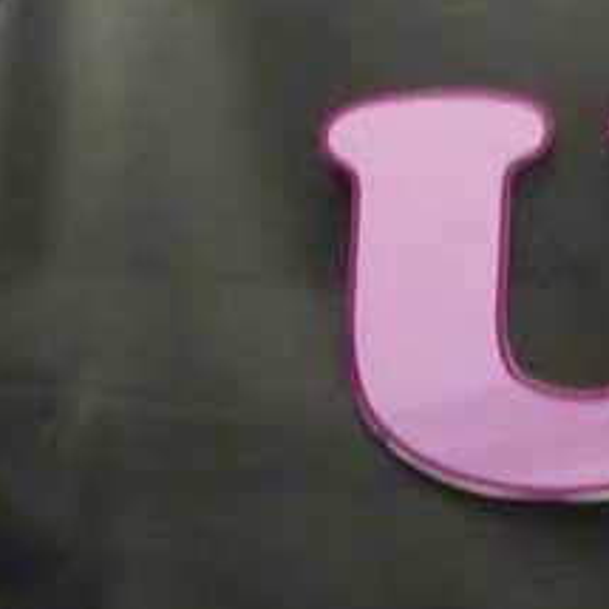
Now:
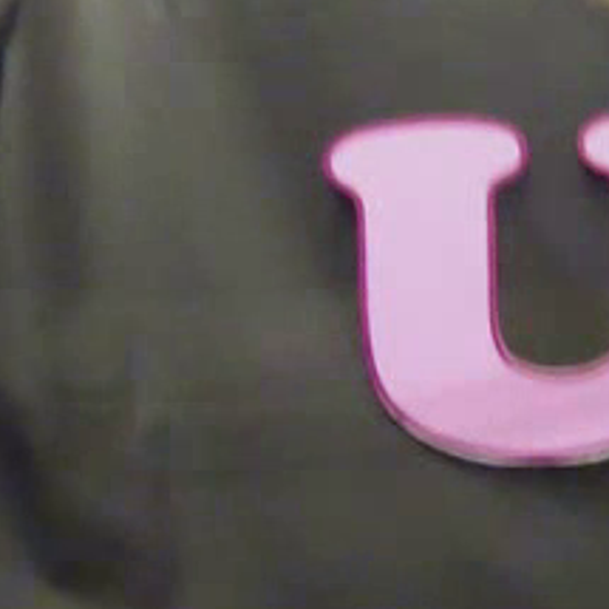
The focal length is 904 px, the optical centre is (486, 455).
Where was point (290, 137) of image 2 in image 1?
[290, 109]
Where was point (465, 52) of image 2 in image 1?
[495, 21]
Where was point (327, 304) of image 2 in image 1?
[310, 297]
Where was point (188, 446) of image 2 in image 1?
[131, 444]
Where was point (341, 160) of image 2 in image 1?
[341, 132]
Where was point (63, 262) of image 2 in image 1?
[24, 225]
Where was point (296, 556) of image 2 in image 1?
[240, 585]
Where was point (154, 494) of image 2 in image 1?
[86, 496]
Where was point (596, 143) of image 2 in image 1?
out of view
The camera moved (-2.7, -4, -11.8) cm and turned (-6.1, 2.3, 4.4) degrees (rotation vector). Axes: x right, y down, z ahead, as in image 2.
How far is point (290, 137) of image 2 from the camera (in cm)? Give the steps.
In image 1: (290, 109)
Lens distortion: too large to triangulate
Estimated depth ~ 63.7 cm
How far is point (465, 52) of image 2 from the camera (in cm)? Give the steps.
In image 1: (495, 21)
Lens distortion: too large to triangulate
Estimated depth ~ 62.3 cm
